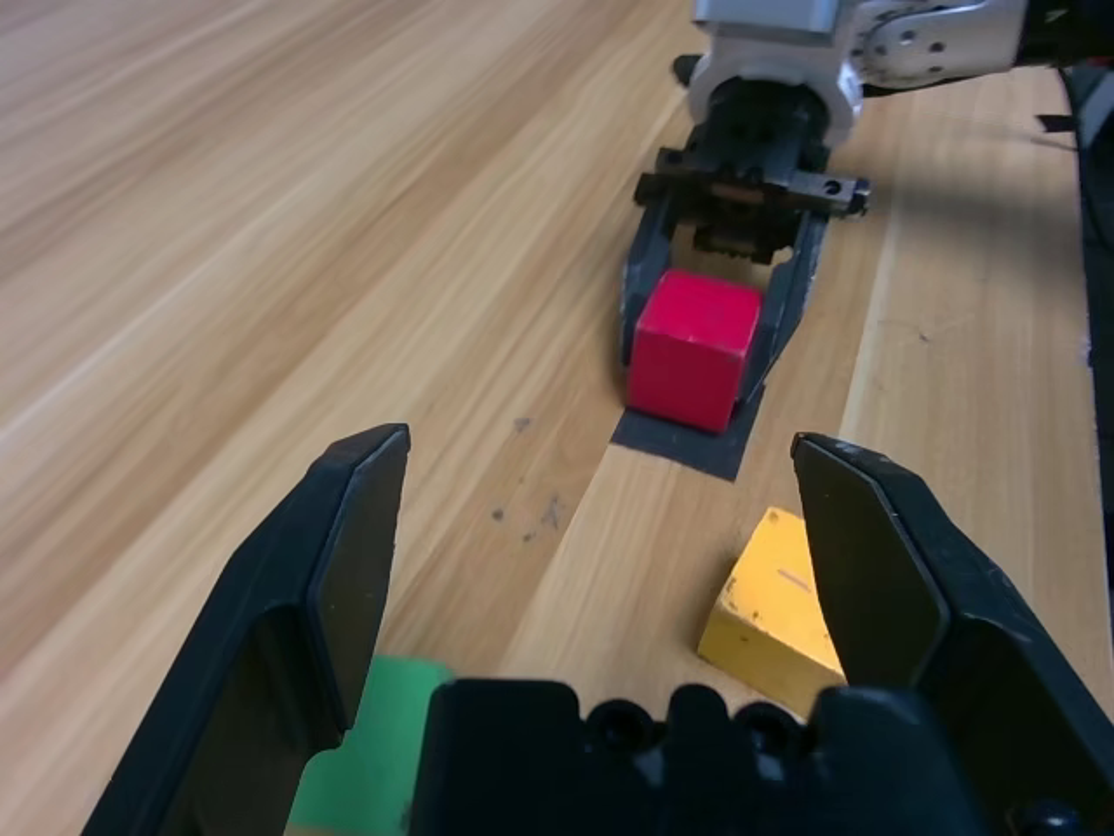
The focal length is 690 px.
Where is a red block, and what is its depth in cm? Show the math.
Position in the image: (693, 347)
Endpoints: (669, 419), (710, 277)
Apparent size = sqrt((710 - 669)^2 + (419 - 277)^2) = 148 px
Physical size: about 5.6 cm
Distance from the camera = focal length * physical size / apparent size = 690 * 5.6 / 148 = 26.1 cm
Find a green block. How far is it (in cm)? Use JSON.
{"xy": [359, 767], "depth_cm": 15.4}
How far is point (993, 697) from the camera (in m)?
0.075
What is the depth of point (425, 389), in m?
0.287
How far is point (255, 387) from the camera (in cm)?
28.9
